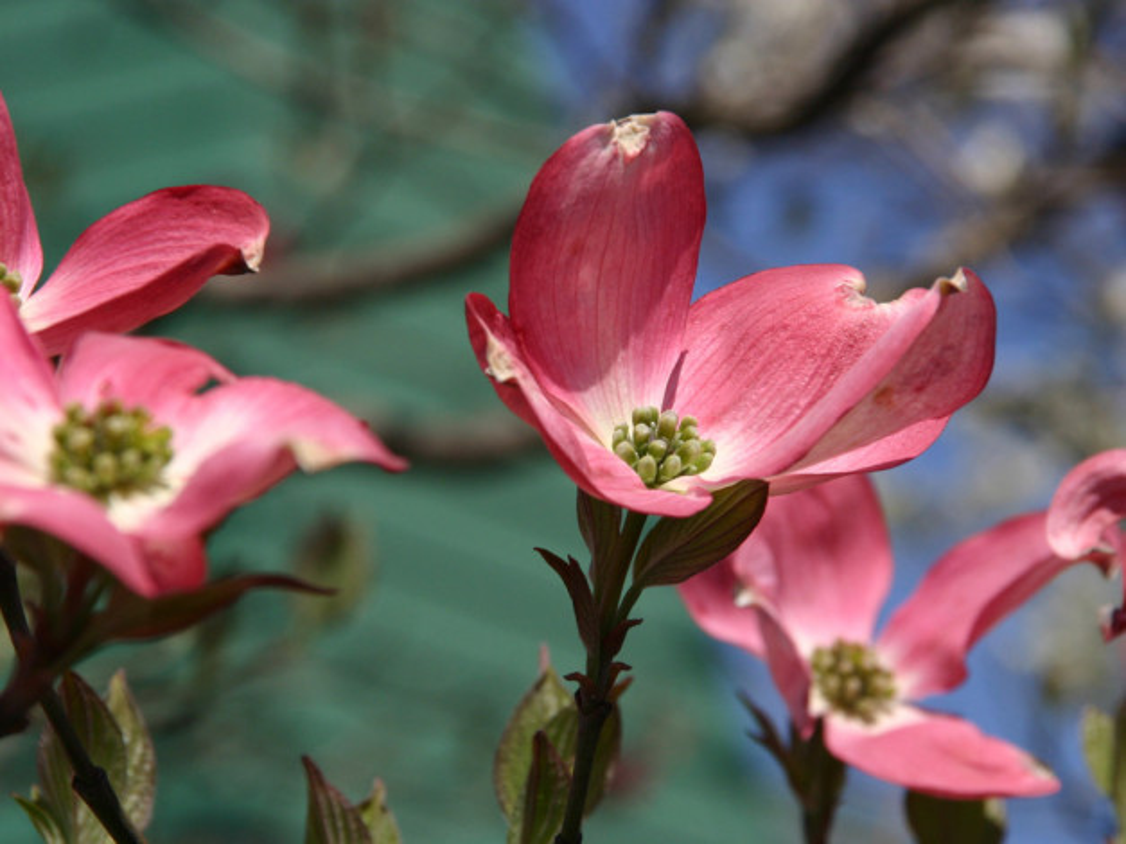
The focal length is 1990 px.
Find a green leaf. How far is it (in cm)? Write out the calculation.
Position in the image: (523, 738)
Edges: (501, 810), (554, 670)
Size in pixels = √((554 − 501)² + (810 − 670)²) = 150 px
Real size ≈ 2.0 cm
Depth = focal length × real size ÷ size in pixels = 1990 × 2.0 ÷ 150 = 26.5 cm
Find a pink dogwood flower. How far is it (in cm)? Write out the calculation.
Position in the image: (715, 351)
Edges: (471, 297), (952, 412)
Size in pixels = √((952 − 471)² + (412 − 297)²) = 495 px
Real size ≈ 6.1 cm
Depth = focal length × real size ÷ size in pixels = 1990 × 6.1 ÷ 495 = 24.5 cm
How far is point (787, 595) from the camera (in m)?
0.304
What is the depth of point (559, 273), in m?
0.241
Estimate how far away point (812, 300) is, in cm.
25.1
